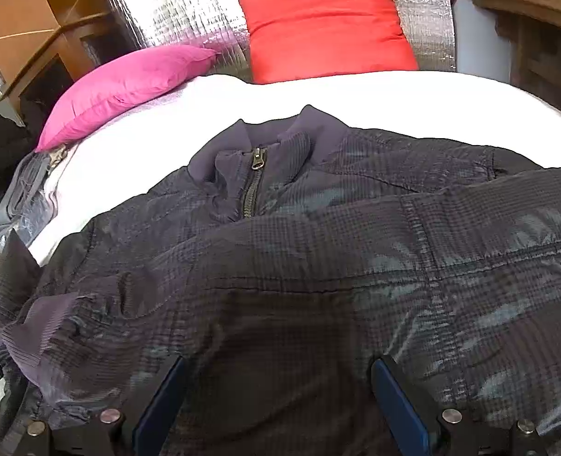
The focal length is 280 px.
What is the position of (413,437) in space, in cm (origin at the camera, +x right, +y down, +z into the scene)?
(3.9, 5.8, 5.9)

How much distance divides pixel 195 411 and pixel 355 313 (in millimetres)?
87

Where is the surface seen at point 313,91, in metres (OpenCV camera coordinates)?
(0.056, -0.236, 0.445)

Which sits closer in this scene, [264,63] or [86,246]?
[86,246]

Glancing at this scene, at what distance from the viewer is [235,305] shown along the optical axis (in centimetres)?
13.4

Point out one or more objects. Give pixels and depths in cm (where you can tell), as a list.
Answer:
- dark checked quilted jacket (319, 278): 14.4 cm
- white-covered bed (434, 98): 34.6 cm
- red cushion (328, 28)
- magenta pillow (125, 88): 41.4 cm

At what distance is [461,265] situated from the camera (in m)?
0.126

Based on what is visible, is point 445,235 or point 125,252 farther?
point 125,252

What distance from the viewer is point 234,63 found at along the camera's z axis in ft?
2.592

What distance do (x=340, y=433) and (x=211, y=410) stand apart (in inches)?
2.21

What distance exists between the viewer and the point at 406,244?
0.145m

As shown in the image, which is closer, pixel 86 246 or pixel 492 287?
pixel 492 287

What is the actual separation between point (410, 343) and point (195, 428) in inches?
4.08

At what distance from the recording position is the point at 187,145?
0.419m

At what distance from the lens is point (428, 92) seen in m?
0.366

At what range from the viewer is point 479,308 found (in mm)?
109

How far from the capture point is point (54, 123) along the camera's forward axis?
44.7 cm

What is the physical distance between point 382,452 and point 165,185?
10.95 inches
